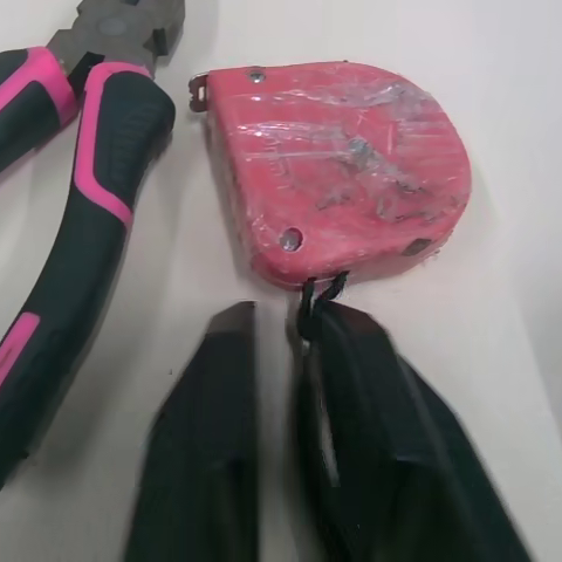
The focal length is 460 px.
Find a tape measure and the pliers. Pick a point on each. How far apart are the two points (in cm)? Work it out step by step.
Tape measure: pixel (341, 163), depth ≈ 10.2 cm
Pliers: pixel (93, 244), depth ≈ 9.2 cm
Offset in the image plane ≈ 5.5 cm
Depth offset = 10.2 − 9.2 = 1.0 cm
Distance = √(offset in the image plane² + depth offset²) = √(5.5² + 1.0²) = 5.6 cm
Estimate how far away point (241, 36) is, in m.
0.14
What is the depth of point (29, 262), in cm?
10.1
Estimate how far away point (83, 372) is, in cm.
9.3
